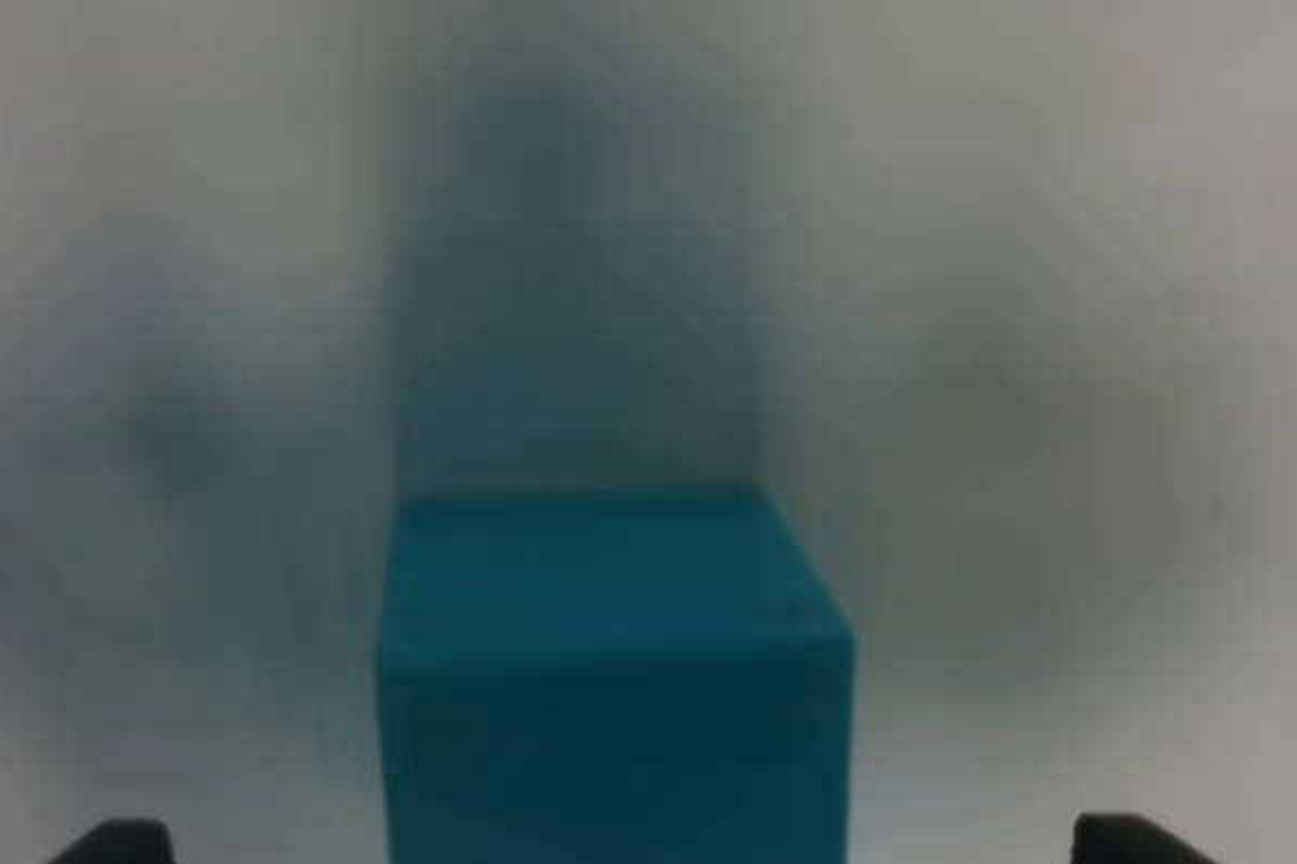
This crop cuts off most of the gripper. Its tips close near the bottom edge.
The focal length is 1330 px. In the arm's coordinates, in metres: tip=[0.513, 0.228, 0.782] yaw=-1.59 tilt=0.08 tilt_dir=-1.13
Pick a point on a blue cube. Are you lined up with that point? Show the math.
Blue cube: pixel (616, 772)
Going straight down, the gripper lands at: (642, 861)
Offset right in the picture ≈ -0.002 m
Offset up in the picture ≈ 0.014 m
Picture right, in the arm's axes = (cos(yaw), sin(yaw)) = (cos(-1.59), sin(-1.59)) = (-0.019, -1.000)
Picture up, in the arm's axes = (-sin(yaw), cos(yaw)) = (1.000, -0.019)
Move = offset right · picture right + offset up · picture up = -0.002 · (-0.019, -1.000) + 0.014 · (1.000, -0.019) = (0.014, 0.002) m
Target = tip + move = (0.513, 0.228) + (0.014, 0.002) = (0.527, 0.230) m
Distance to move = √(0.014² + 0.002²) = 0.014 m
Lined up (within 0.02 m)? 0.014 < 0.02, so yes
